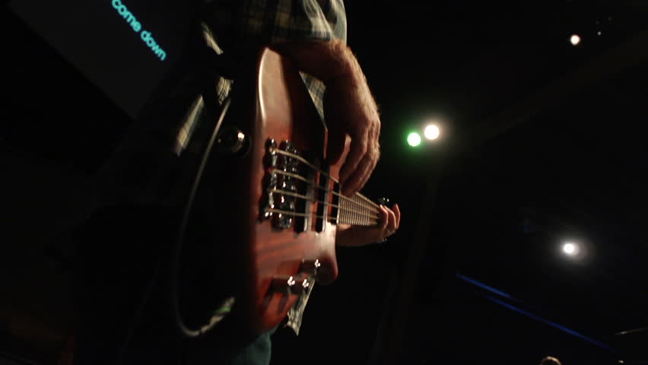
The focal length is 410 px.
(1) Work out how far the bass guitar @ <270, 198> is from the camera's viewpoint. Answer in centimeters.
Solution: 47.3 cm
